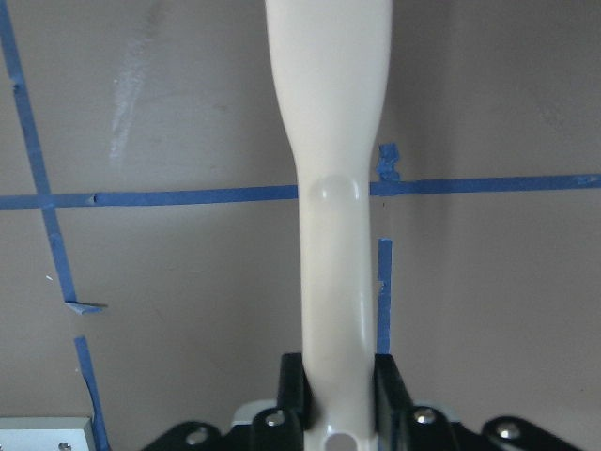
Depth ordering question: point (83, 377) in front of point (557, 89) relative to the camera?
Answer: no
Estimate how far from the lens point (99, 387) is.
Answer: 32.6 cm, roughly.
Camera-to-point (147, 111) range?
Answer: Roughly 26.2 cm from the viewpoint.
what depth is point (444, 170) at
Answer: Somewhere near 27.3 cm.
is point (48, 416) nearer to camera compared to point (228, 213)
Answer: no
